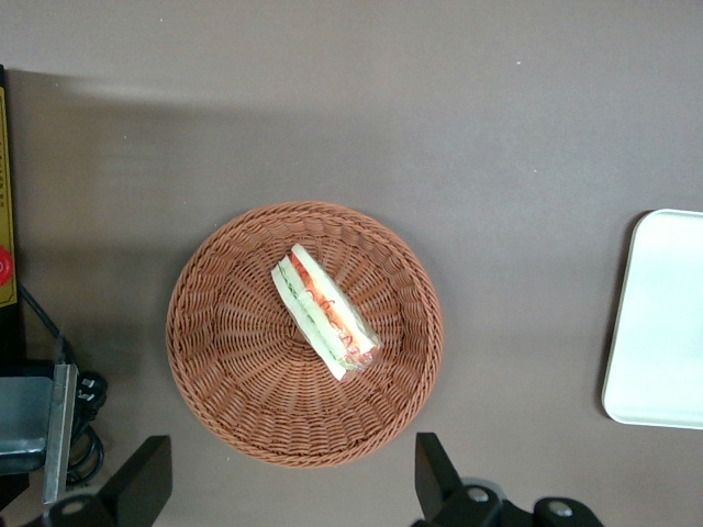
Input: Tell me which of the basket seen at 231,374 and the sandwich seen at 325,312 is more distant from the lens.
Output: the basket
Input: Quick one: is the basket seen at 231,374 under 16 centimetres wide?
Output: no
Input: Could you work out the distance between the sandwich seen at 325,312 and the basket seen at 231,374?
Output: 0.178 metres
